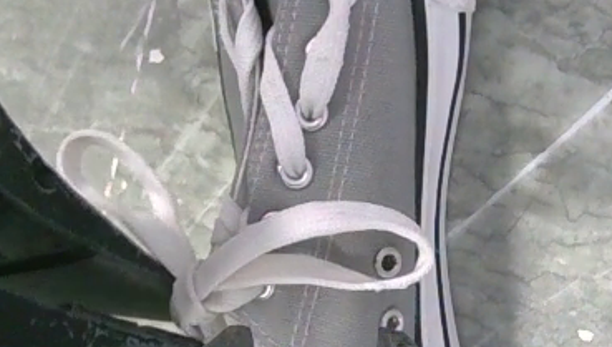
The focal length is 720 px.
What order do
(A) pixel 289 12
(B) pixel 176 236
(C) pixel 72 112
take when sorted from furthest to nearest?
(C) pixel 72 112 → (B) pixel 176 236 → (A) pixel 289 12

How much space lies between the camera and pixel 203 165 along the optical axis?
29.6cm

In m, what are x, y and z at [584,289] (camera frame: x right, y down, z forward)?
(0.081, 0.034, 0.203)

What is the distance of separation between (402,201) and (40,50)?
0.759 feet

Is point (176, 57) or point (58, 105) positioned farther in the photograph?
point (58, 105)

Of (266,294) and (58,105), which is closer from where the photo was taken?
(266,294)

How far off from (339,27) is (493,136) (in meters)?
0.062

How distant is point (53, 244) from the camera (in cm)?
18.1

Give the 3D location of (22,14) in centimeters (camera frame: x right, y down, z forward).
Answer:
(-13.7, -7.6, 36.6)

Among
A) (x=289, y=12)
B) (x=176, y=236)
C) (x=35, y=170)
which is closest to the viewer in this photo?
(x=35, y=170)

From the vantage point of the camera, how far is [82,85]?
0.341 m

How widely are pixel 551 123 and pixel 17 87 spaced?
27.4 cm

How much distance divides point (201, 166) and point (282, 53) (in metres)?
0.110

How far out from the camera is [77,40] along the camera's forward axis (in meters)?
0.340

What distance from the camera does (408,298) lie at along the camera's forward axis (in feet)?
0.658

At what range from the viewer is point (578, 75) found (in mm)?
202

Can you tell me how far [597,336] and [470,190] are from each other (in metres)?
0.058

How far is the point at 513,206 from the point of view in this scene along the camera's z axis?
8.48 inches

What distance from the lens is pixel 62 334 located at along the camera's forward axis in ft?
0.566

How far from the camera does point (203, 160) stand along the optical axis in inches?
11.66

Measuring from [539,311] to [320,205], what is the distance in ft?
0.266

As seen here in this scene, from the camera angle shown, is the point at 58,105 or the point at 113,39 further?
the point at 58,105

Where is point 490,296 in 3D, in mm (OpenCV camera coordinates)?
(58, 39, 222)
